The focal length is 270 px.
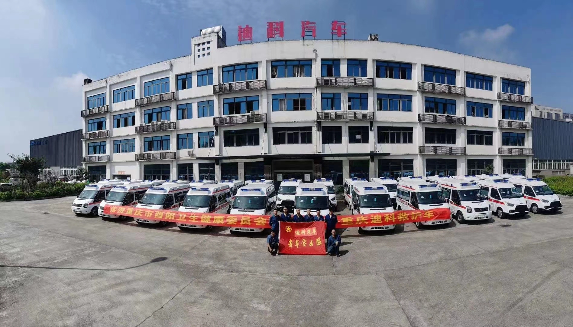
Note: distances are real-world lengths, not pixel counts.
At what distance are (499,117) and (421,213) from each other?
29.0 meters

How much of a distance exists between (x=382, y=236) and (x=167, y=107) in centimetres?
2963

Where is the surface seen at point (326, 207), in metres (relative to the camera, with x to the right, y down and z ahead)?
(2.05, 2.25, 13.72)

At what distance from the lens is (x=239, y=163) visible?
97.3ft

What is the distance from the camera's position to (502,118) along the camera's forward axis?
109 feet

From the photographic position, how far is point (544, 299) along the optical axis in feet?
20.7

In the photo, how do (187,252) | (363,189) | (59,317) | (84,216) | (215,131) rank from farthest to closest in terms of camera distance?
1. (215,131)
2. (84,216)
3. (363,189)
4. (187,252)
5. (59,317)

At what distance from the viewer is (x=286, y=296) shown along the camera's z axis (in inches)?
271

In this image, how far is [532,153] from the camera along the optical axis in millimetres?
34625

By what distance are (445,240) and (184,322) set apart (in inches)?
421

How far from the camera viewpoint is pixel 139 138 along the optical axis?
3453 cm

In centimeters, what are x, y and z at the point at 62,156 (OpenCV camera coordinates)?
(-4044, -117, 4812)

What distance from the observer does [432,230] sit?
13398 millimetres

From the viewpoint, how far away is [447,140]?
30.9m

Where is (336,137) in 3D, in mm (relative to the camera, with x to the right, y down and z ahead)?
(5279, -2791, 28109)

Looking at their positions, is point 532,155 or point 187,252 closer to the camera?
point 187,252

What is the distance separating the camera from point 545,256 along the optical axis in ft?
30.1

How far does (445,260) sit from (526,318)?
3.63 metres

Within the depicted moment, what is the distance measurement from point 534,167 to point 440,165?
2151 centimetres

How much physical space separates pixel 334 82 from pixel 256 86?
26.5ft

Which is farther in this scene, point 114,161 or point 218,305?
point 114,161

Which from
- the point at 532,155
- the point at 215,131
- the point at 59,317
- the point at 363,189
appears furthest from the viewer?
the point at 532,155
